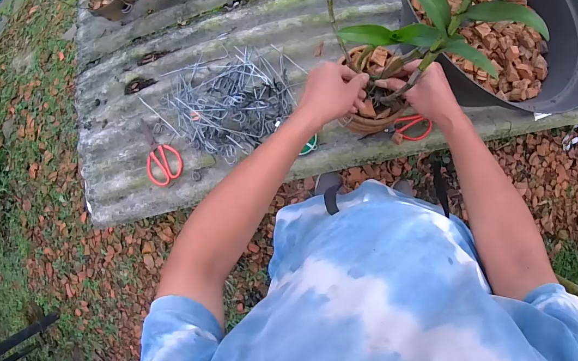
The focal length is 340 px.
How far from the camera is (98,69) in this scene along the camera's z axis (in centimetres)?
84.1

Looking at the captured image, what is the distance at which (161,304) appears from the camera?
30.6 cm

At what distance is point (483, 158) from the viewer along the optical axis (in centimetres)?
39.5

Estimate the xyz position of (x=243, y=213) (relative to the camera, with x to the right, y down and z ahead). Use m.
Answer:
(-0.051, 0.037, 0.379)

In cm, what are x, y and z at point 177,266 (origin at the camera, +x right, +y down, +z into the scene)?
(-12.3, 9.0, 34.1)

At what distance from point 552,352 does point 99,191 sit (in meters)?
1.028

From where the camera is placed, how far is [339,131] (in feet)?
2.647

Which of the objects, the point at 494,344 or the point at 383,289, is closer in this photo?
the point at 494,344

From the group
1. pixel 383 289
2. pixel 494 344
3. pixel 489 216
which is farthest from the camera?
pixel 489 216

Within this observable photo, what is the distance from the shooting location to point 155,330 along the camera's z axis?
27.9 centimetres

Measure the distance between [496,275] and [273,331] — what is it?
0.280 meters

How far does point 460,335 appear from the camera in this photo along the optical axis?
7.95 inches

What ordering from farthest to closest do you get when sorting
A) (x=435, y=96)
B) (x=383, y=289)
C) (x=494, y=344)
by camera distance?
(x=435, y=96)
(x=383, y=289)
(x=494, y=344)

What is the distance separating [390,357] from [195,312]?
0.188 metres

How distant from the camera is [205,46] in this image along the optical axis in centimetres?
82.6

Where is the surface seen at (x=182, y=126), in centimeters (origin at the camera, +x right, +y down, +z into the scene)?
(-26.8, -13.7, 80.9)

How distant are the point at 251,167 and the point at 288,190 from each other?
0.994 m

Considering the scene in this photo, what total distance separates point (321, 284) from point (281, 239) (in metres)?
0.264

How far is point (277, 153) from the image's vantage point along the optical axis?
0.408 meters

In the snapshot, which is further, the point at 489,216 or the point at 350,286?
the point at 489,216

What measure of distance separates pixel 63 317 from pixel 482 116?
211.2cm

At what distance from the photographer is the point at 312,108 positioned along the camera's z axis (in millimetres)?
433

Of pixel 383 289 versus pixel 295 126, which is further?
pixel 295 126
